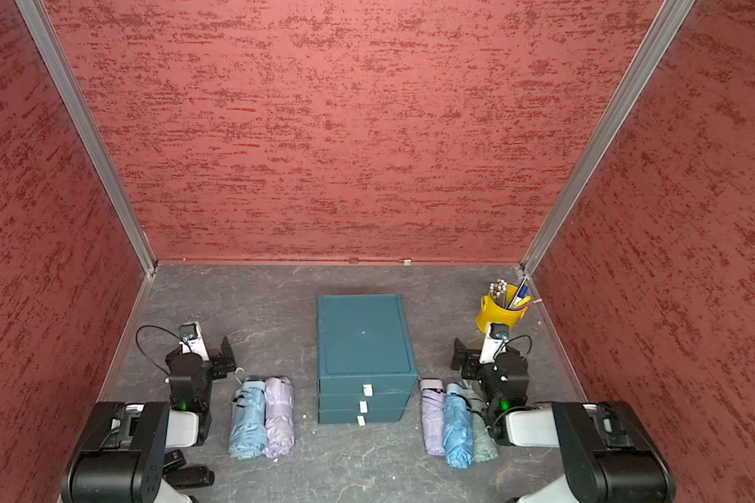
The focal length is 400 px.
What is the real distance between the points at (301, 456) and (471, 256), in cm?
81.1
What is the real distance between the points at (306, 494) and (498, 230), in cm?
90.4
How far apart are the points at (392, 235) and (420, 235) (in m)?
0.09
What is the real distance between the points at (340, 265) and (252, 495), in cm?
70.9
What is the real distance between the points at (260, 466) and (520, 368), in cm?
56.0
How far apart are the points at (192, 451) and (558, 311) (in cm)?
106.7
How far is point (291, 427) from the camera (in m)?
0.86
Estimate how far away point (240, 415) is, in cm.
84.4
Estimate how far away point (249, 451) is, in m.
0.82
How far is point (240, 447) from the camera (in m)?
0.81
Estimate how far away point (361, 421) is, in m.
0.87
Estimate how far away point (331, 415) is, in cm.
87.4
